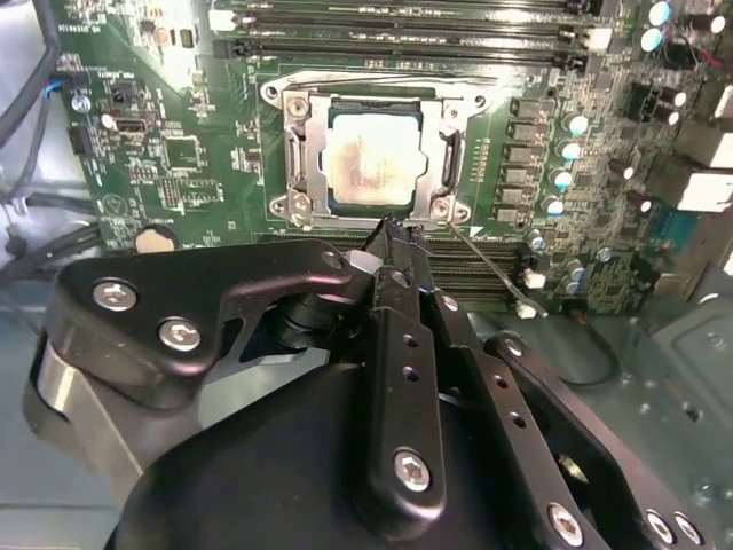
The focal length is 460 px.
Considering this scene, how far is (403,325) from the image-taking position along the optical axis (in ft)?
0.314

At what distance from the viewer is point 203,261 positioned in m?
0.087

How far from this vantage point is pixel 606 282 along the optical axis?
0.258 meters

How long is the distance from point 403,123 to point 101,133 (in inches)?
5.61

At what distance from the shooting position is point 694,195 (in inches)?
7.79

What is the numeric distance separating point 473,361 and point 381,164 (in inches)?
5.36

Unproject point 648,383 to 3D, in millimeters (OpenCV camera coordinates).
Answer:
(135, 53, 214)

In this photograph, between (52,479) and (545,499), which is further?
(52,479)

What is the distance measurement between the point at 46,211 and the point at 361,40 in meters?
0.198

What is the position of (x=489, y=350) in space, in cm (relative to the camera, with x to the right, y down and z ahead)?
(3.2, 2.0, 11.5)

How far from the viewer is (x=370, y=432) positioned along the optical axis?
6.6 centimetres

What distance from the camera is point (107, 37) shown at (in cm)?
19.1

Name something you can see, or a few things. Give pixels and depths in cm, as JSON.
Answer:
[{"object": "green circuit board", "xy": [173, 150], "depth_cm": 21.7}, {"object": "cpu cover", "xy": [300, 160], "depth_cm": 21.4}]

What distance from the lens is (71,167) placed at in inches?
9.30

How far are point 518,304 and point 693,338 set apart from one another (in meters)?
0.080

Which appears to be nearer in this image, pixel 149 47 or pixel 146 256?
pixel 146 256

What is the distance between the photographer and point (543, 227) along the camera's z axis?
23.8 centimetres

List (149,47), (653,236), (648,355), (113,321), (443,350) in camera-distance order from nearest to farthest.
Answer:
1. (113,321)
2. (443,350)
3. (149,47)
4. (648,355)
5. (653,236)
